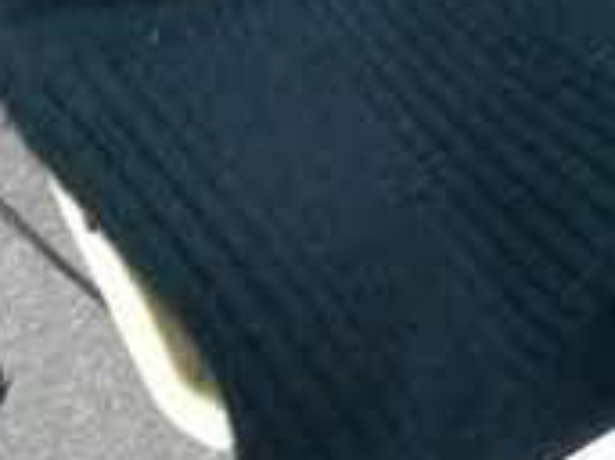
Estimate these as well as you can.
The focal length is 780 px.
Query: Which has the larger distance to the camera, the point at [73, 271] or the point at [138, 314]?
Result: point at [73, 271]
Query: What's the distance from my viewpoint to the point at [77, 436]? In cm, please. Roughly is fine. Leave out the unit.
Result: 93
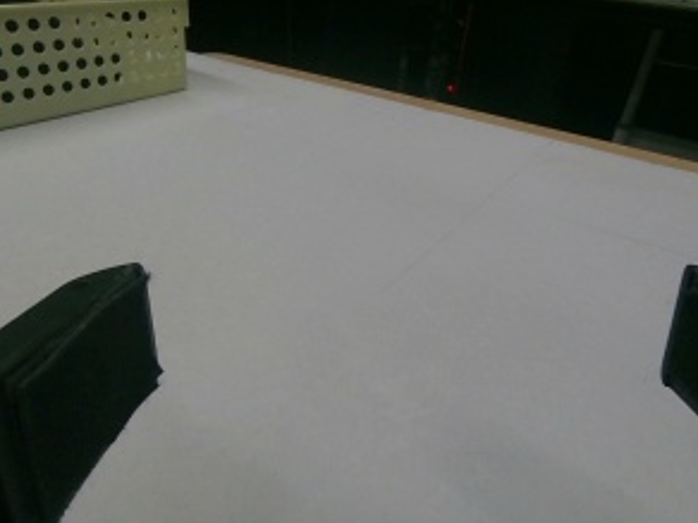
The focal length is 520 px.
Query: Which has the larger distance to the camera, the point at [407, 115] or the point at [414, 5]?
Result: point at [414, 5]
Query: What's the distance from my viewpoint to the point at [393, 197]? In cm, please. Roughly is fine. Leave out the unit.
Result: 32
